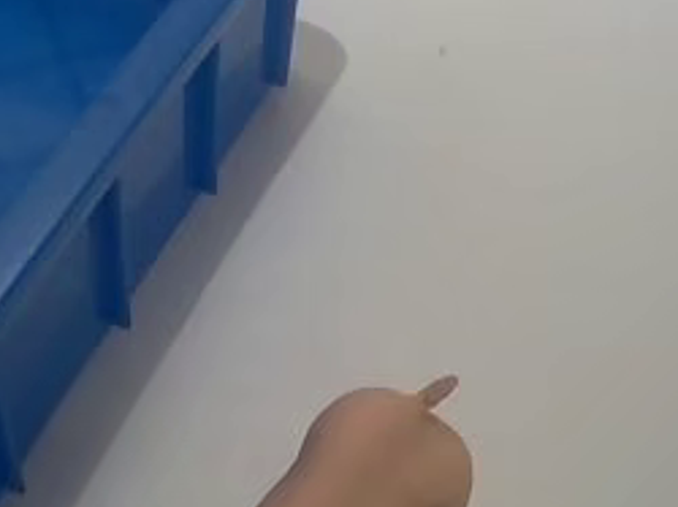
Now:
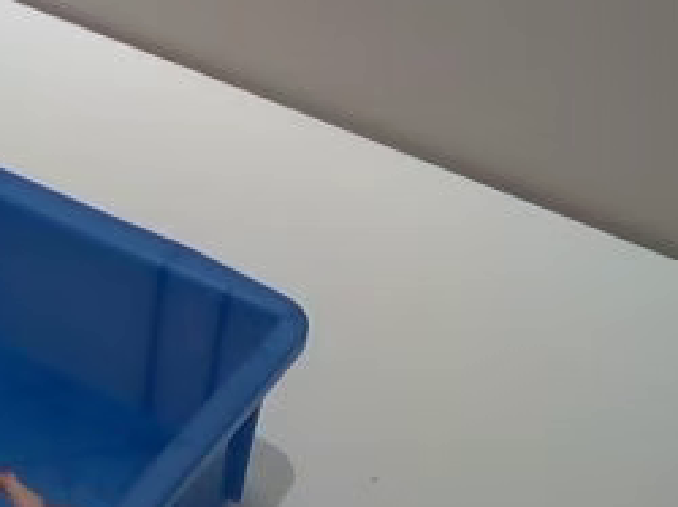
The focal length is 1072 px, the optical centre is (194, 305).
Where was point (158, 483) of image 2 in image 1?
[192, 16]
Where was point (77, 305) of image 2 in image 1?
out of view
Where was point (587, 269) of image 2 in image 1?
out of view
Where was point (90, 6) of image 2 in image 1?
out of view
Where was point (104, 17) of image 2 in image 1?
out of view
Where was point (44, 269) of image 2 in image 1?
out of view
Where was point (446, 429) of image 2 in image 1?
out of view
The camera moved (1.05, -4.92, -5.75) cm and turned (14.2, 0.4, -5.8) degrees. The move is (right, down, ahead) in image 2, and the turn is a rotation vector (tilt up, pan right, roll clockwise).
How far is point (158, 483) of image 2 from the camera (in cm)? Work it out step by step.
Same point in image 1: (192, 16)
Lens distortion: small
With the camera's turn undone = (192, 16) rotated by (-14.2, -0.4, 5.8) degrees = (200, 289)
Shift in y = 289 - 483 = -194 px
Pixels from centre = 289 - 305 = -16 px
Depth = (focal length × move down - pixels from centre × move ahead) / shift = (1072 × (-4.92) - (-16) × (-5.75)) / (-194) = (-5274.24 - 92) / (-194) = -5366.24 / (-194) = 27.7 cm
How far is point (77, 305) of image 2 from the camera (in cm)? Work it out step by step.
Same point in image 1: out of view, so can't triangulate
Depth ≈ 37.4 cm
